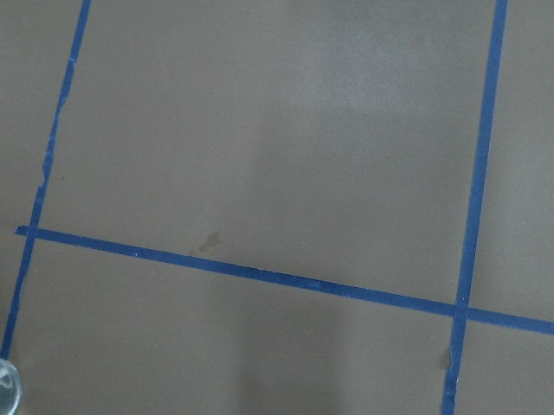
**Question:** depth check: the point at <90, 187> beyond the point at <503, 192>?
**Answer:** Yep

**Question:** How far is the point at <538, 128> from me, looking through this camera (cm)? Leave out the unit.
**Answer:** 33.4

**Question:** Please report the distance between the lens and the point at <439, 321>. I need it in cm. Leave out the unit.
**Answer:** 32.9

